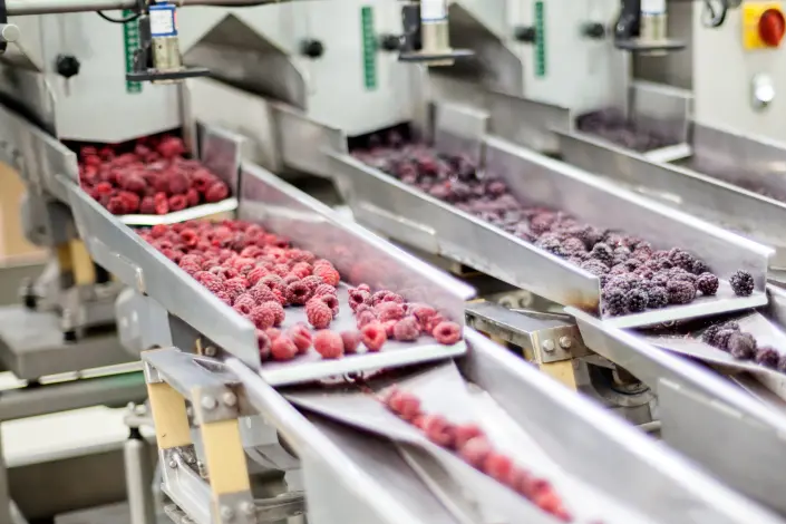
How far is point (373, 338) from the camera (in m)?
2.223
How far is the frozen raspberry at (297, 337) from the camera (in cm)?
220.7
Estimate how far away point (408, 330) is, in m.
2.260
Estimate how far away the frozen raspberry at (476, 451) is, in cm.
191.1
